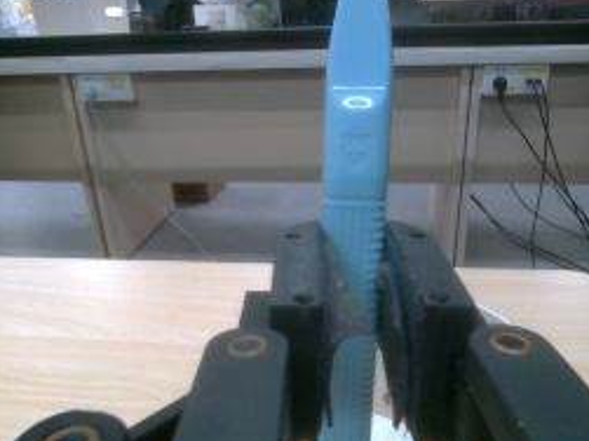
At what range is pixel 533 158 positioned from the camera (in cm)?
140.4

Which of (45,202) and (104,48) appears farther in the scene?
(45,202)

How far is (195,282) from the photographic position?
41.1 cm

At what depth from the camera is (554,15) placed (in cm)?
157.3

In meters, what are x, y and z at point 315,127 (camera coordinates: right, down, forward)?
(0.058, -0.255, 1.411)

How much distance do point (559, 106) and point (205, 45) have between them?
36.86 inches

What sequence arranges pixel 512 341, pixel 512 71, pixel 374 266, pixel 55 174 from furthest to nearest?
pixel 55 174 → pixel 512 71 → pixel 374 266 → pixel 512 341

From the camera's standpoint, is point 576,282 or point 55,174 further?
point 55,174

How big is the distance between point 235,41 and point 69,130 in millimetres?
773

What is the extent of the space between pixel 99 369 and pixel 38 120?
1.45m

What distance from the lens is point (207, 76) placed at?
1416 mm

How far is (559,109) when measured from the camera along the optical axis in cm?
134.5

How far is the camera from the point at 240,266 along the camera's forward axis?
43.2 centimetres

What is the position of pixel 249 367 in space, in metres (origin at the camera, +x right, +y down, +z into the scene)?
(-0.006, 0.019, 0.065)

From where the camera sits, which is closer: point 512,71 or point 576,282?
point 576,282

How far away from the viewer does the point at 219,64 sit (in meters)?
1.37

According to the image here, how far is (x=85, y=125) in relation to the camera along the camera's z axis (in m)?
1.54

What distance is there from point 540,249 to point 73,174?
60.48 inches

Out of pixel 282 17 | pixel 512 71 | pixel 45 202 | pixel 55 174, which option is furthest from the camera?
pixel 45 202

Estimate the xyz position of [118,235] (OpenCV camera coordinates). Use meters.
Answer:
(-0.605, 0.053, 1.766)

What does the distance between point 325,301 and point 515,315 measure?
0.31 metres

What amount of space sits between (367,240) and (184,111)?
57.22 inches

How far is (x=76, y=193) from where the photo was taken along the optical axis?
7.880 ft
